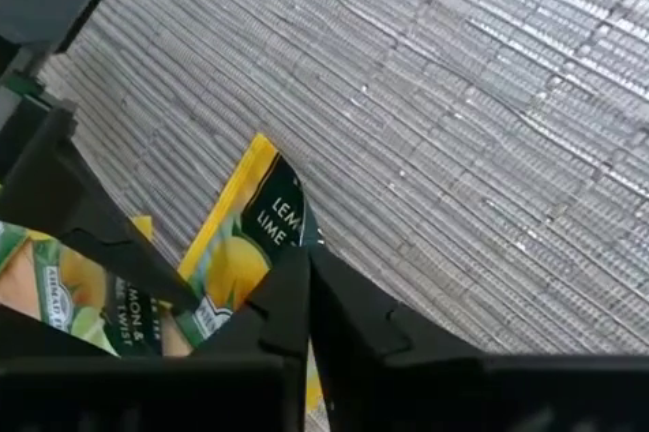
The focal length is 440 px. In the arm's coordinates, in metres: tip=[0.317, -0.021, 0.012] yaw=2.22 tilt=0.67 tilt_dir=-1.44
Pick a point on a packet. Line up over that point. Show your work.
Packet: at (261, 248)
Where the gripper would land: (346, 251)
Offset right in the picture ≈ -0.028 m
Offset up in the picture ≈ -0.002 m
Picture right, in the arm's axes = (cos(yaw), sin(yaw)) = (cos(2.22), sin(2.22)) = (-0.605, 0.797)
Picture up, in the arm's axes = (-sin(yaw), cos(yaw)) = (-0.797, -0.605)
Move = offset right × picture right + offset up × picture up = -0.028 × (-0.605, 0.797) + (-0.002) × (-0.797, -0.605) = (0.019, -0.021) m
New position = tip + move = (0.317, -0.021) + (0.019, -0.021) = (0.336, -0.042) m
Length of the move = √(0.019² + (-0.021)²) = 0.028 m
Already lined up (within 0.02 m)? 0.028 ≥ 0.02, so no
